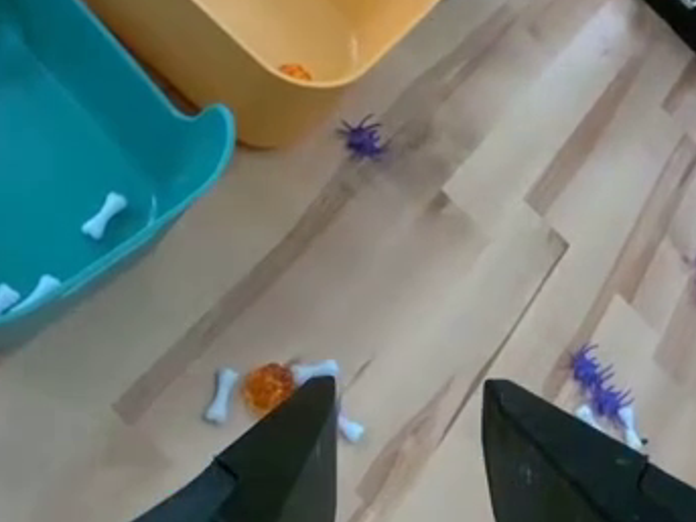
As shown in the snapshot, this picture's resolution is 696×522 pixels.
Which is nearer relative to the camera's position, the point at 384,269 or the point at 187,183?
the point at 187,183

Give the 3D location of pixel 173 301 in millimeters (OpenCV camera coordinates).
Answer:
(-82, 19, 309)

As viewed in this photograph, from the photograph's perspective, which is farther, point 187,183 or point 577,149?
point 577,149

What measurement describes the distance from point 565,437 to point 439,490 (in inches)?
10.31

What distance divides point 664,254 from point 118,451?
0.380 m

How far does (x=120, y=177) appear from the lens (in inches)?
12.47

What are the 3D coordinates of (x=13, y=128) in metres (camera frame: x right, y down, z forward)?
(-0.154, -0.061, 0.305)

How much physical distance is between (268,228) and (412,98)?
14.1cm

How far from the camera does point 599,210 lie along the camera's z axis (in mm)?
450

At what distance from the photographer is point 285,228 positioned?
34.7 centimetres

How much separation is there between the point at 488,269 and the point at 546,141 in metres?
0.121

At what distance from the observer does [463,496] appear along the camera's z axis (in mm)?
329

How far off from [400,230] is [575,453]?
304 mm

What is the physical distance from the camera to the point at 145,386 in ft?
0.946

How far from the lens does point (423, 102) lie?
1.385 feet

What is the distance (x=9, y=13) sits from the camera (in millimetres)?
319

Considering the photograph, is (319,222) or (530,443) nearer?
(530,443)

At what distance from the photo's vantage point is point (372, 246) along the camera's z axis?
0.365m

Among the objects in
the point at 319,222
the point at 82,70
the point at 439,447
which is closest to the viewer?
the point at 82,70

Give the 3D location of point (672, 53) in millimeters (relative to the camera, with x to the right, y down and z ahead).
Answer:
(276, -175, 561)

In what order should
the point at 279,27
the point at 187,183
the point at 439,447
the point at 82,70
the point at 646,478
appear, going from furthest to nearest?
the point at 279,27, the point at 439,447, the point at 82,70, the point at 187,183, the point at 646,478

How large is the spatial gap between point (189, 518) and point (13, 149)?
288mm

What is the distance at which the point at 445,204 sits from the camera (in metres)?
0.398
